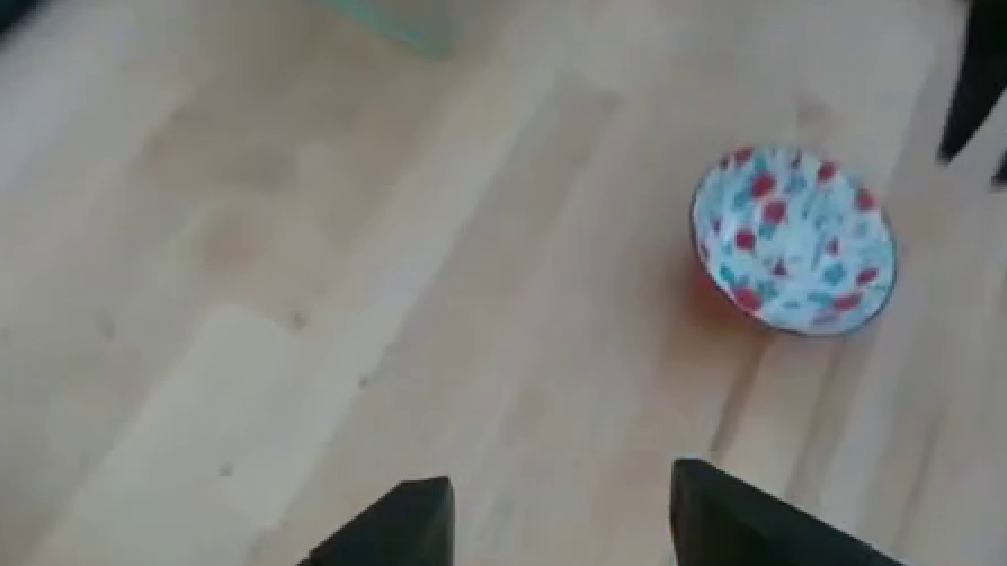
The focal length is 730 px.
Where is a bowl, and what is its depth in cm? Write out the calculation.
Location: (796, 240)
Opposite edges: (694, 241), (893, 241)
Apparent size = 893 - 694 = 199 px
Actual size ≈ 11.3 cm
Distance = focal length × actual size / apparent size = 730 × 11.3 / 199 = 41.5 cm
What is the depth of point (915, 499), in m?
0.417
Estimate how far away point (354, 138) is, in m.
0.446
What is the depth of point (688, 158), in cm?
47.4
